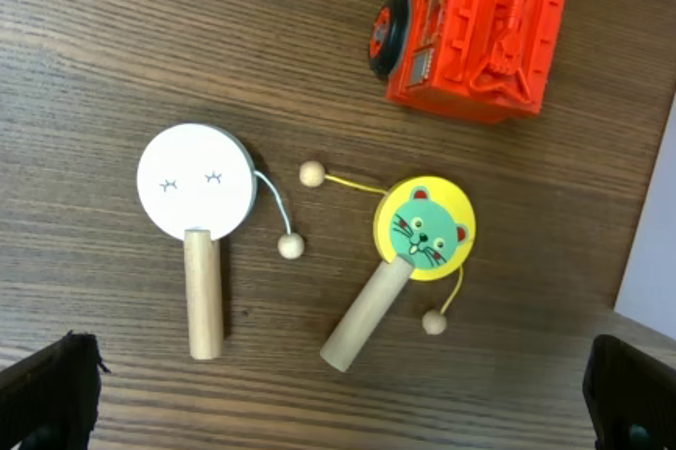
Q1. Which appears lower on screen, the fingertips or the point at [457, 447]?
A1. The point at [457, 447].

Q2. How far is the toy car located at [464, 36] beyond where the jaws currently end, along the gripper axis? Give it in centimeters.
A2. Around 10.8 cm.

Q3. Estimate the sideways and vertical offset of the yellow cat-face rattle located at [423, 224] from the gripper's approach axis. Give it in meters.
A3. Right 0.037 m, then down 0.052 m.

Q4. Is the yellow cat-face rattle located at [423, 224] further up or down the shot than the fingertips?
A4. Up.

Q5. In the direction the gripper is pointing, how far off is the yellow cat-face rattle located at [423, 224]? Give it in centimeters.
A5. Around 13.6 cm.

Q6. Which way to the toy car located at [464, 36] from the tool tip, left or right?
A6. Right.

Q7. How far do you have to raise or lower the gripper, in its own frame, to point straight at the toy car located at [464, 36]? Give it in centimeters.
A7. Up 4.0 cm.

